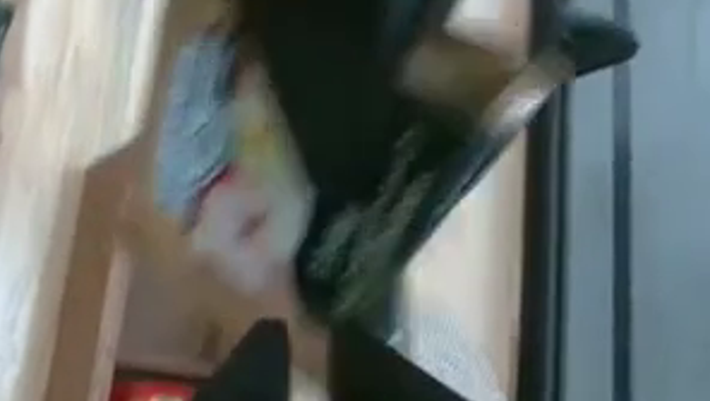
Tell me the distance from the viewpoint to the point at (648, 90).
247.5 cm
I need the depth offset of the point at (452, 370) relative to the point at (219, 183), please.
30.7 cm
Of the point at (473, 159) and the point at (8, 250), which lies nearer to the camera?
the point at (473, 159)
what is distance between the point at (396, 171) and the point at (452, 370)
33.7 cm
Depth to the point at (396, 171), please.
11.7 cm
Find the depth of the point at (651, 198).
239.2 cm
Let me check the distance from the point at (8, 250) to the point at (219, 183).
20.8 cm
Say how far the point at (651, 198) is from the point at (473, 159).
242.2 cm
